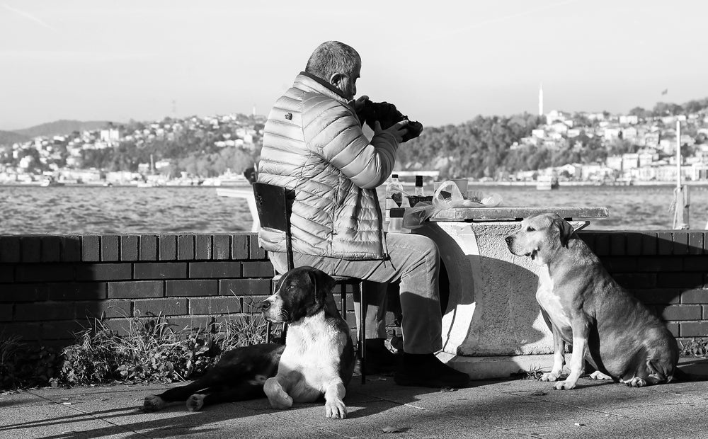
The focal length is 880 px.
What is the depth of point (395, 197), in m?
6.102
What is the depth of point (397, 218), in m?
6.090
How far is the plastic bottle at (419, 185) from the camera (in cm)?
629.7
